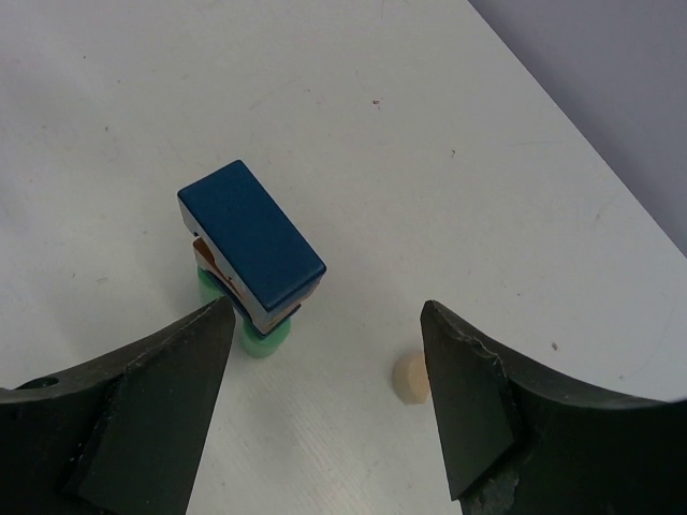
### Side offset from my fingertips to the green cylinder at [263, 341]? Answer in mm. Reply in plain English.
Measured left/right from the fingertips, the green cylinder at [263, 341] sits 43 millimeters left.

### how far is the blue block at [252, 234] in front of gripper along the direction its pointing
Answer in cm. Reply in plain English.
Moving straight along its axis, the tool tip reaches the level of the blue block at [252, 234] after 3.0 centimeters.

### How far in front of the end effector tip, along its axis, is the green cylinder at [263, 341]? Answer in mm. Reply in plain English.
The forward offset of the green cylinder at [263, 341] from the gripper's fingertips along the gripper's pointing direction is 42 millimeters.

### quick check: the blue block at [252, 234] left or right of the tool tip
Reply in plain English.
Measured against the claw, the blue block at [252, 234] lies left.

